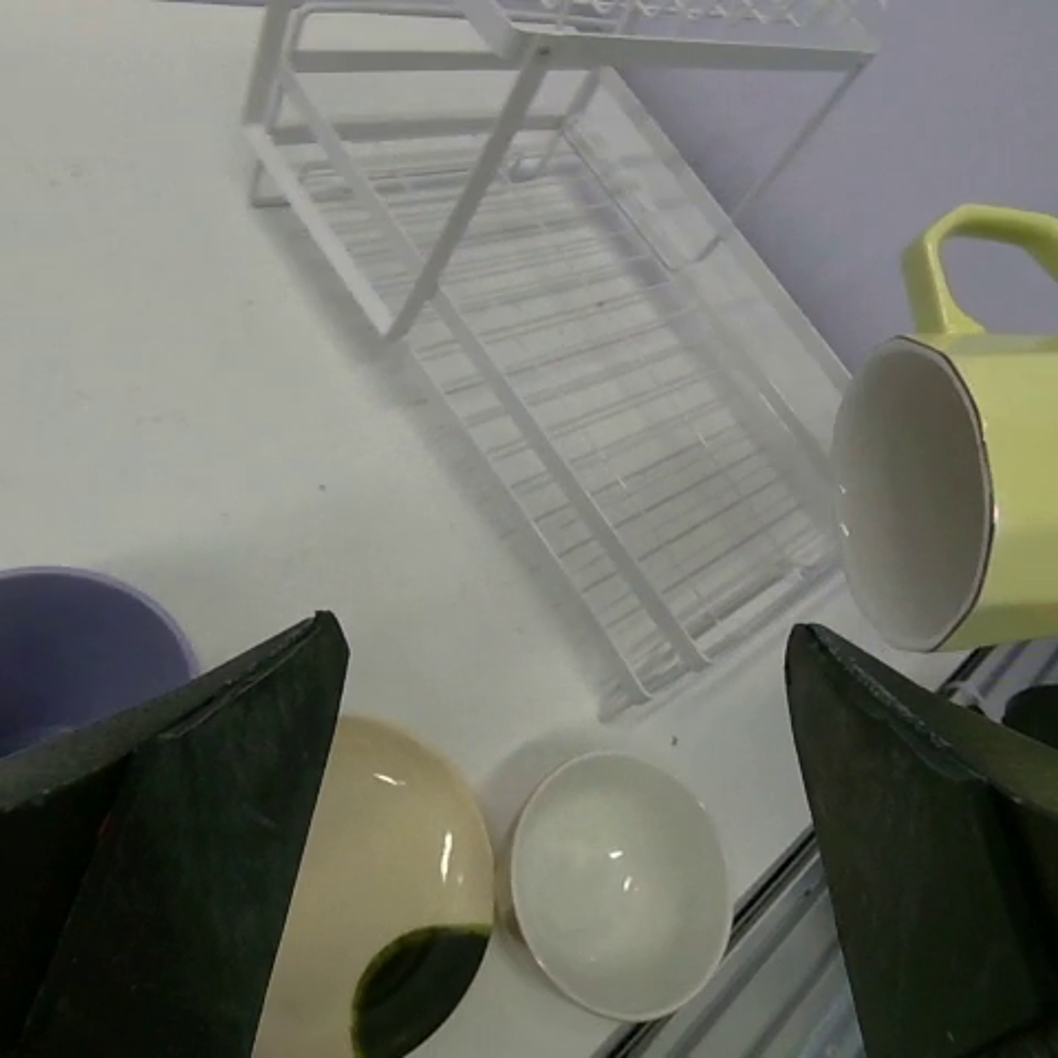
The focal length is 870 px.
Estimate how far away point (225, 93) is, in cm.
57.8
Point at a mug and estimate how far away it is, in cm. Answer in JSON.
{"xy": [1028, 494], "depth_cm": 19.4}
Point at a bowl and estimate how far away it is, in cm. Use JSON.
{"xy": [616, 869], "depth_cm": 45.9}
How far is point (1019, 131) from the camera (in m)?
0.669
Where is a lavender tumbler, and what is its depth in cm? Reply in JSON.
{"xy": [14, 660], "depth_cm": 30.5}
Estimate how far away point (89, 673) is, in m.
0.331
